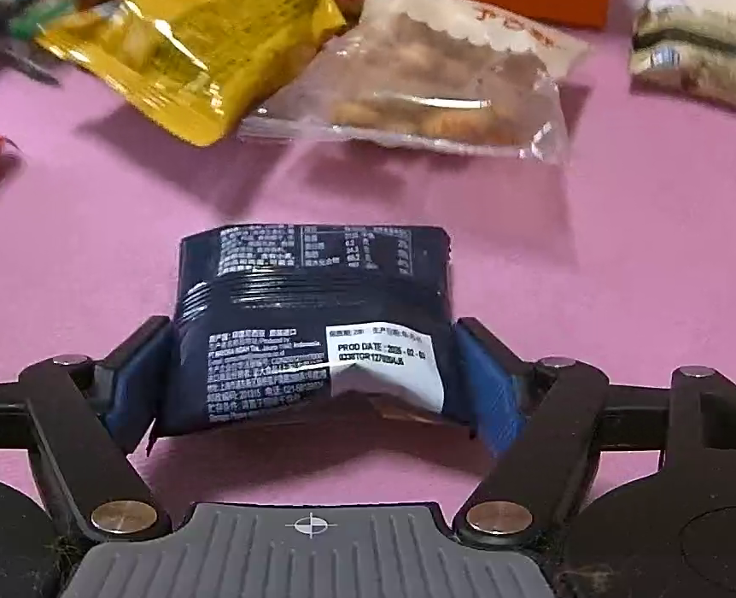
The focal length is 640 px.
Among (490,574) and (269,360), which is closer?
(490,574)

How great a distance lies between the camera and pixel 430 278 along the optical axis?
0.147 m

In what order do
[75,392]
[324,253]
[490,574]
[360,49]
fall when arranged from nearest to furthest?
[490,574] → [75,392] → [324,253] → [360,49]

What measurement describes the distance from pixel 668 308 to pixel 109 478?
6.70 inches

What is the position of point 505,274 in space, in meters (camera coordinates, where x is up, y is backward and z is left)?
(0.007, -0.194, -0.042)

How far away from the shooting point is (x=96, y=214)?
0.210 metres

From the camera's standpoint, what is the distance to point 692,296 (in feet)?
0.610

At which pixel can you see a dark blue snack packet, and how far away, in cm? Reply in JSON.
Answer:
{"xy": [309, 323], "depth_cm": 13.1}

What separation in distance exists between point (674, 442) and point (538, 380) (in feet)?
0.098

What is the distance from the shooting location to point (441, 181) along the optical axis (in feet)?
0.717

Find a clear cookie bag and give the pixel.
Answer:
(416,84)

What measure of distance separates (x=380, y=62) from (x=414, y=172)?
0.132 feet

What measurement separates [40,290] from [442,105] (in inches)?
5.67

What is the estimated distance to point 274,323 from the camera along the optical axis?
13.1cm

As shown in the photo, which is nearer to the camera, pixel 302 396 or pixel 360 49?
pixel 302 396

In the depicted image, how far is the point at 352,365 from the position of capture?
0.412 feet

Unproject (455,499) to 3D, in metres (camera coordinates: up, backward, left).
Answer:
(-0.051, -0.155, -0.022)

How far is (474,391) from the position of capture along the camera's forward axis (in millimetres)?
127

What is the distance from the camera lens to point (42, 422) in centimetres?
7.7
